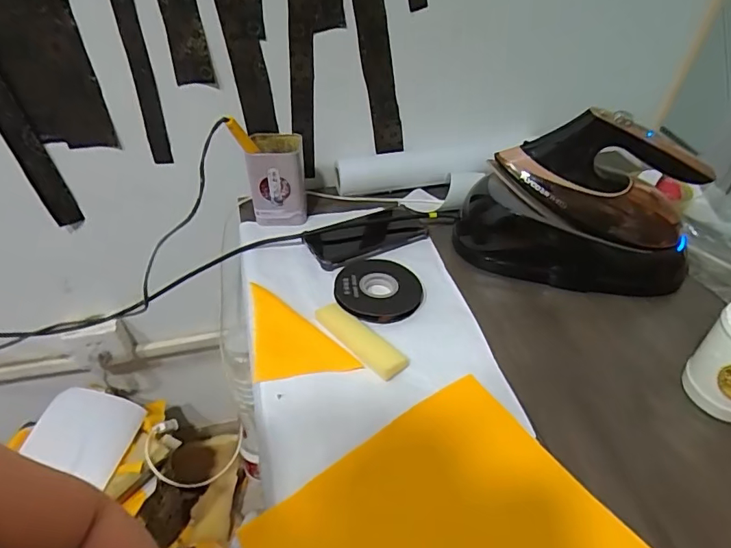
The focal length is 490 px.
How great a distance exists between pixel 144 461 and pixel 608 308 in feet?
2.551

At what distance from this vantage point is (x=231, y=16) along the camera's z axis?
640 millimetres

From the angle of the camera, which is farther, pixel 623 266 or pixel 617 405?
pixel 623 266

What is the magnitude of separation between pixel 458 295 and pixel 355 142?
42.8cm

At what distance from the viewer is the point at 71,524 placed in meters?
0.350

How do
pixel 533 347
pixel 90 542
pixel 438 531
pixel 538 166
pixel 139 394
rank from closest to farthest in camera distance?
pixel 90 542 → pixel 438 531 → pixel 533 347 → pixel 538 166 → pixel 139 394

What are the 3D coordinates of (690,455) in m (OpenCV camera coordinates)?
(0.313, 0.175, 0.454)

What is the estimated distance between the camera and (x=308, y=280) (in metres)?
0.649

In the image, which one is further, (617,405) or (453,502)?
(617,405)

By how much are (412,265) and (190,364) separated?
0.582 metres

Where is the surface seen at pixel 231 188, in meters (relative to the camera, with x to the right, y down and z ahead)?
(-0.194, -0.125, 0.726)

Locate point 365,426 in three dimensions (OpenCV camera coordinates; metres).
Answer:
(0.001, 0.146, 0.471)

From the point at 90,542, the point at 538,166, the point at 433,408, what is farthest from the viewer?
the point at 538,166

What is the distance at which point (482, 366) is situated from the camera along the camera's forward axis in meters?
0.521

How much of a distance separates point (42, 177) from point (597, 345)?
765 mm

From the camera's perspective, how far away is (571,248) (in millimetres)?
599

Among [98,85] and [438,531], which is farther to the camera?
[98,85]

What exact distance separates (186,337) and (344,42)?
61.6 centimetres

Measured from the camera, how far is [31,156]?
2.266 feet

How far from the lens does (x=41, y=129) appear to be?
0.671 metres

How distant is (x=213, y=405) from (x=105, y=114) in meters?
0.667

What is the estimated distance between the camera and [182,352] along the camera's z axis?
983 mm

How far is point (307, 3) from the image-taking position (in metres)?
0.643
